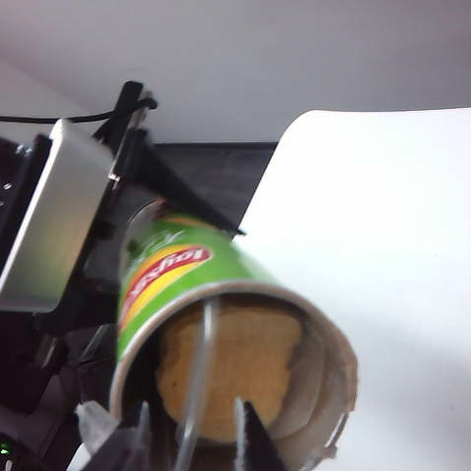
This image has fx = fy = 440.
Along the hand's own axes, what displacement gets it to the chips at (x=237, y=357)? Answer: Right: 0.9 cm, down: 3.2 cm and forward: 4.4 cm.
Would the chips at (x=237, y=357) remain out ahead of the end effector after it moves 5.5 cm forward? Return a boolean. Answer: False
